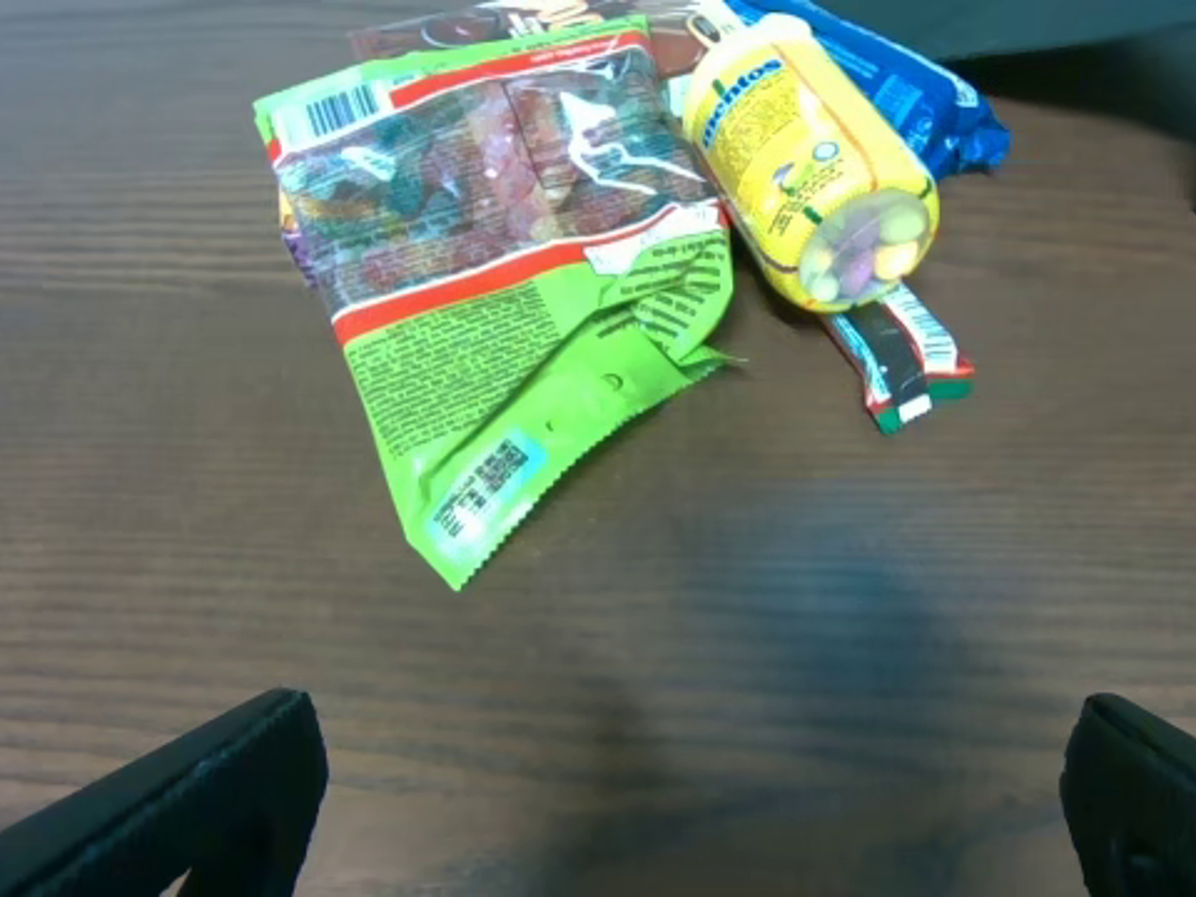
I'd like to know which is nearer the camera: the blue packet at (925,100) or the green snack packet at (499,200).
Answer:
The green snack packet is nearer.
Grasp planning: width of the green snack packet at (499,200)?
Answer:
Close to 12.5 cm.
